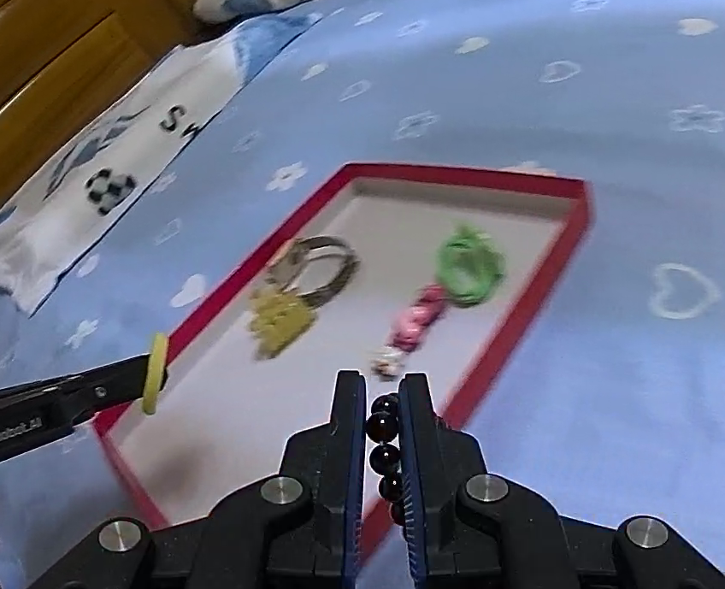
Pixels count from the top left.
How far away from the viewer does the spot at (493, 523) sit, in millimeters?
69 millimeters.

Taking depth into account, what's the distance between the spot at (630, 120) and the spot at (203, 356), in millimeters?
346 millimeters.

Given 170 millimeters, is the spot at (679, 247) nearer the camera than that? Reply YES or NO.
NO.

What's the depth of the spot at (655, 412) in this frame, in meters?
0.195 meters.

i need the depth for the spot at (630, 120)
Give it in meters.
0.323 meters.

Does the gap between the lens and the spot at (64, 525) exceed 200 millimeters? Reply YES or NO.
YES.

